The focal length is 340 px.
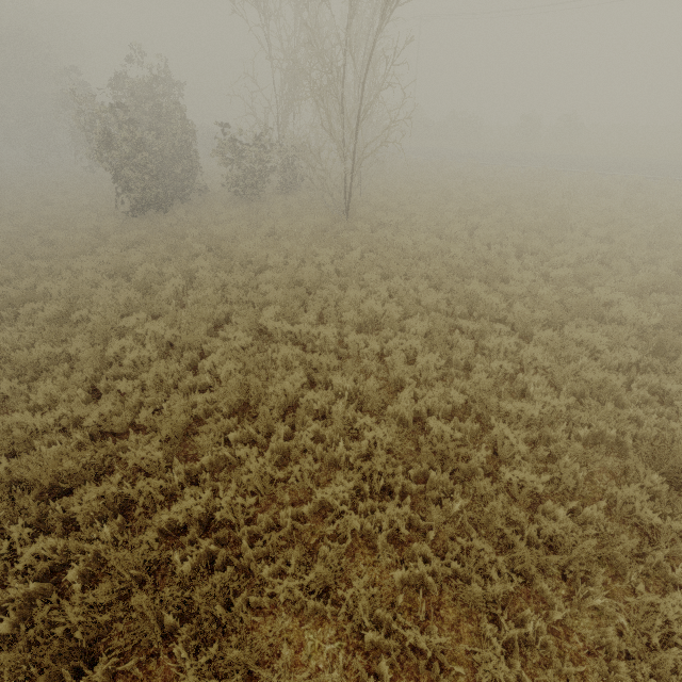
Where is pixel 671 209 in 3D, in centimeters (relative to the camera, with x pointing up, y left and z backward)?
(550, -1383, -1425)

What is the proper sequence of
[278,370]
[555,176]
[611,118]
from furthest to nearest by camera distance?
[611,118] > [555,176] > [278,370]

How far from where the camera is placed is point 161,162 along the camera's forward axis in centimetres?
1814

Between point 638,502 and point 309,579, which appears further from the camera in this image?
point 638,502

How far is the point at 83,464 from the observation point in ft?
17.1

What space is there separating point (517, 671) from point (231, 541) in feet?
11.3

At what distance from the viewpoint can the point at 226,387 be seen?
20.5ft

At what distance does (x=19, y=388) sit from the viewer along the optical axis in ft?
22.3

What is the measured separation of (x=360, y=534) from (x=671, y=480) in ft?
14.3

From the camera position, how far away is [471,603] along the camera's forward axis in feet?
12.6

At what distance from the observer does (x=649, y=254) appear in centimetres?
1056

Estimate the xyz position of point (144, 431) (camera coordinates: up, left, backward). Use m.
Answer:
(-1.64, 3.58, -6.20)

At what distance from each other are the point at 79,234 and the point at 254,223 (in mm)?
7315

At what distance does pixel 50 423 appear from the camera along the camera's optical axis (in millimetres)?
5883

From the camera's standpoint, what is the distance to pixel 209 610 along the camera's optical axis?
3467mm

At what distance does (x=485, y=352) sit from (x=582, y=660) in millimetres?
4799

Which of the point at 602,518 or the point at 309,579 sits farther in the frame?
the point at 602,518

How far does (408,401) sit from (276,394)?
2.44 metres

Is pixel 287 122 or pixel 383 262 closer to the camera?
pixel 383 262

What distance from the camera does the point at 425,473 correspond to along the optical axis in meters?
5.14

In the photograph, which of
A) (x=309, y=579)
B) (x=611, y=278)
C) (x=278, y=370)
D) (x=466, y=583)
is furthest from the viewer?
(x=611, y=278)

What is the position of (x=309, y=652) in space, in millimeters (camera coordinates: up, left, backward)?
(-3249, 328, -3555)
